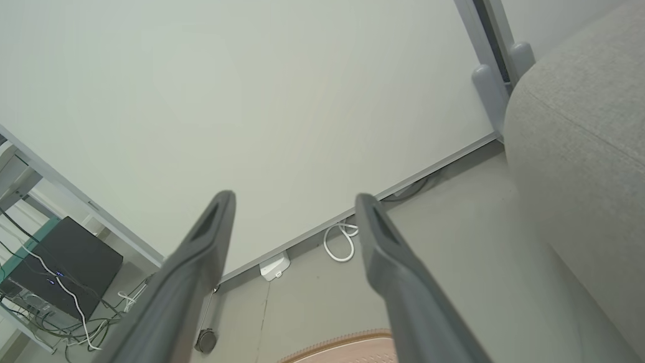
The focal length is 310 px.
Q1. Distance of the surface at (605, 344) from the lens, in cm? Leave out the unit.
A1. 41.5

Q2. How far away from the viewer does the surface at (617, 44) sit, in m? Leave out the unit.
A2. 0.295

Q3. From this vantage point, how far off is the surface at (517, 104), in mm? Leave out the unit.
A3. 383

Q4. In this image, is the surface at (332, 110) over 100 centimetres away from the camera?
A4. No

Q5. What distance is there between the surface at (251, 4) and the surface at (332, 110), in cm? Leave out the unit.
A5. 26.1

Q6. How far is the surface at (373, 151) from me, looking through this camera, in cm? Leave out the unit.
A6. 73.8

